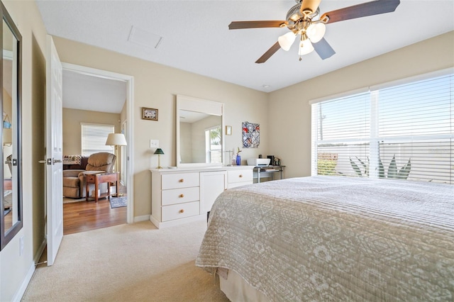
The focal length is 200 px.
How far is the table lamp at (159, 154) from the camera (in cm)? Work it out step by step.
Edge pixels: (156, 148), (161, 168)
Real span ≈ 30.8 cm
Span in the image = √((161 - 156)² + (168 - 148)²) = 21 px
Depth = focal length · real span / span in the image = 200 · 30.8 / 21 = 293.3 cm
